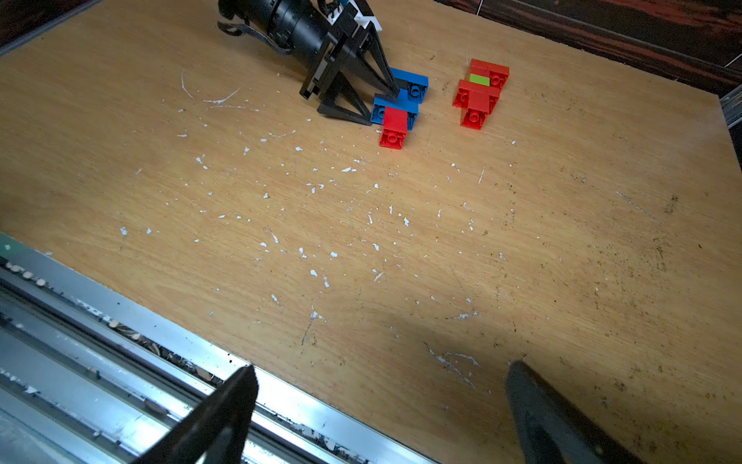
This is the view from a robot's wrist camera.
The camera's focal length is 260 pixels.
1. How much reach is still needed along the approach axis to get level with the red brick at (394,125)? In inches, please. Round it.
Ignoring sideways offset, the red brick at (394,125) is ahead of the fingertips along the gripper's axis by 12 in.
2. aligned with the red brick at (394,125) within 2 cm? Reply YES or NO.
NO
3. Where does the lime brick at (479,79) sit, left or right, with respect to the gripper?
Relative to the end effector, the lime brick at (479,79) falls on the right.
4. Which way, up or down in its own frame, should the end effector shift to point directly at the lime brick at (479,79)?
To aim directly at the lime brick at (479,79), the end effector must shift, in its own frame, up.
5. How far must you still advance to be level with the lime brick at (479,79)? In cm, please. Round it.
Measured along the approach axis, the fingertips are short of the lime brick at (479,79) by 39 cm.
